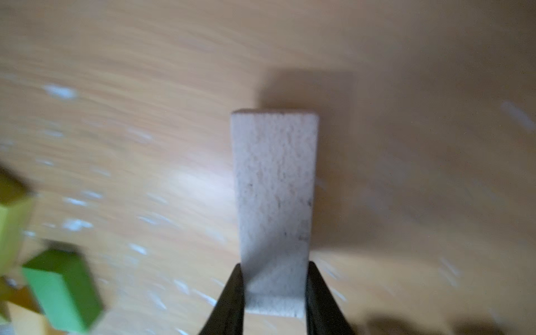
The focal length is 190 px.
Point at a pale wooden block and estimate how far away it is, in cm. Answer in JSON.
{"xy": [265, 183], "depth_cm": 6.7}
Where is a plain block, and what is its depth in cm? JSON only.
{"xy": [56, 272], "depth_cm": 11.7}
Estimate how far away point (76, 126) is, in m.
0.095
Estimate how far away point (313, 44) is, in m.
0.069
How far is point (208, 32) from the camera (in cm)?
7.2
